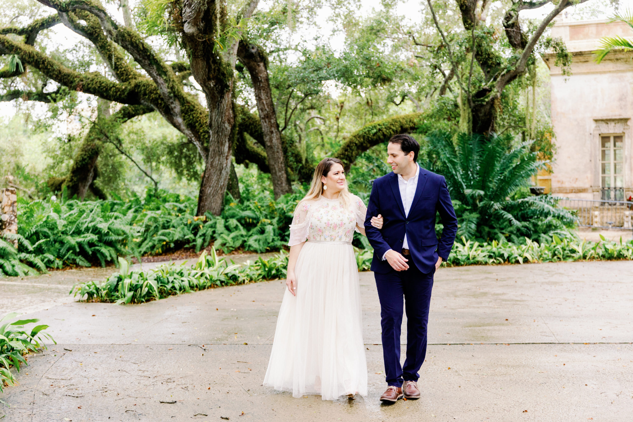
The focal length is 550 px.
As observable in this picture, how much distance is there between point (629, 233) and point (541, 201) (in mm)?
6269

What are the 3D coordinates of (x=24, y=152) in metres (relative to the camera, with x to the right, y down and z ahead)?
(-16.22, -3.24, 30.55)

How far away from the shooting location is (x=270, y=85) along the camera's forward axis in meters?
16.3

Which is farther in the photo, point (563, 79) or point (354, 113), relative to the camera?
point (354, 113)

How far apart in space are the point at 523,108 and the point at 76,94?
1365cm

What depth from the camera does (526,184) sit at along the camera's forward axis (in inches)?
515

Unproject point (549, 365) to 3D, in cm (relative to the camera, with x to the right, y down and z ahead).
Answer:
(190, 127, 450)

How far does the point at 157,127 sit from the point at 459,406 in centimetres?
2877

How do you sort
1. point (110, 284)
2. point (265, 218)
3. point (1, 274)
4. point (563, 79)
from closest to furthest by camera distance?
point (110, 284) < point (1, 274) < point (265, 218) < point (563, 79)

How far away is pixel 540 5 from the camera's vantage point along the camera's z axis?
43.5 ft

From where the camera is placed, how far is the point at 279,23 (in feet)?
50.5

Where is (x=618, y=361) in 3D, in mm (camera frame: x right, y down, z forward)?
(2500, 1246, 4555)

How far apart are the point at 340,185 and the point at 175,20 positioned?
26.0ft

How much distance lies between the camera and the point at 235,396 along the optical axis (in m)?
3.95

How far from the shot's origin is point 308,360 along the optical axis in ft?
13.3

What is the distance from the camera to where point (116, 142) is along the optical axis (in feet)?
60.8

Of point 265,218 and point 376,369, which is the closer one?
point 376,369

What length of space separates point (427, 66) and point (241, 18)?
823cm

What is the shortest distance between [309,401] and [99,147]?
54.5 feet

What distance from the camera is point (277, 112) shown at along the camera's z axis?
1848 cm

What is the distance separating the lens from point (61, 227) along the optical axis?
421 inches

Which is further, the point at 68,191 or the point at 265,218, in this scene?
the point at 68,191

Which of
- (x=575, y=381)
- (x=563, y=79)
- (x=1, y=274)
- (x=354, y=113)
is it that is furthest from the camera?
(x=354, y=113)
